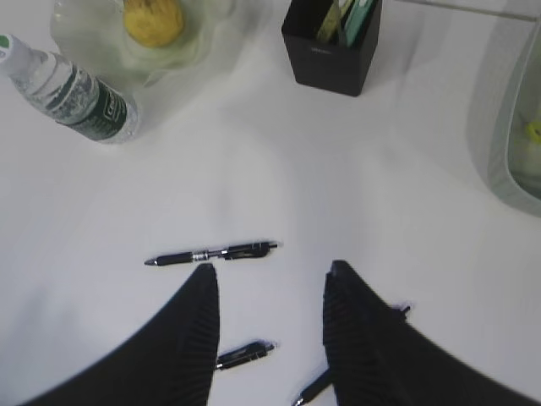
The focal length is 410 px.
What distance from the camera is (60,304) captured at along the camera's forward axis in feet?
1.547

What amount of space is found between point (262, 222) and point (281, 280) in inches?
2.49

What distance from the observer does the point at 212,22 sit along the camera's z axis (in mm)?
499

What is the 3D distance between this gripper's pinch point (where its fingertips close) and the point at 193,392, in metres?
0.041

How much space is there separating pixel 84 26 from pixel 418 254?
18.17 inches

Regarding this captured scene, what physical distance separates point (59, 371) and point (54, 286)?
0.303 ft

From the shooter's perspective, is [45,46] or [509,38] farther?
[45,46]

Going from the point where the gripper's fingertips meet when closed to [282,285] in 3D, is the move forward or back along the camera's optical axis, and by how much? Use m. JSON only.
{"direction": "forward", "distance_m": 0.303}

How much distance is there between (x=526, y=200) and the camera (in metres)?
0.327

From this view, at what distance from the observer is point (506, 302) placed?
14.93 inches

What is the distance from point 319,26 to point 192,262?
28.0cm

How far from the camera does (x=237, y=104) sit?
1.566 feet

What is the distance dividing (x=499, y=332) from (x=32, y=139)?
0.560m

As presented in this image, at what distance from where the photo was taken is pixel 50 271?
1.585 ft

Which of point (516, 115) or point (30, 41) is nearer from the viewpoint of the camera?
point (516, 115)

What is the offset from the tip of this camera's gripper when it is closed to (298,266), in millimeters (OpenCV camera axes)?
(29, 56, 304)

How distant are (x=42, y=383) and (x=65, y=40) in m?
0.385

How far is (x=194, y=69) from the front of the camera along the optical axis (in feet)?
1.633

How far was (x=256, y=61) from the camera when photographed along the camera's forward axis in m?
0.484

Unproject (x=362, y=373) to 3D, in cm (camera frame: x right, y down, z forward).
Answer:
(1.7, 3.6, 8.1)

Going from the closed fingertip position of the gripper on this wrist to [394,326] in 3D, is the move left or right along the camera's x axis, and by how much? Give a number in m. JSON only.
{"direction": "right", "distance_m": 0.026}

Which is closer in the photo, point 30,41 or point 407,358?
point 407,358

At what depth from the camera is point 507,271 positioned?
38.4 centimetres

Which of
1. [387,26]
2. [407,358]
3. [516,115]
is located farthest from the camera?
[387,26]

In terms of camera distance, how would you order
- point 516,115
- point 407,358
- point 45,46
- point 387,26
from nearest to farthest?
point 407,358 → point 516,115 → point 387,26 → point 45,46

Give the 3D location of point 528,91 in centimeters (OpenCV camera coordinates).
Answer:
(24.9, -9.2, 40.6)

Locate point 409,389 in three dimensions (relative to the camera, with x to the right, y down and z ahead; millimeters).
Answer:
(20, 30, 62)
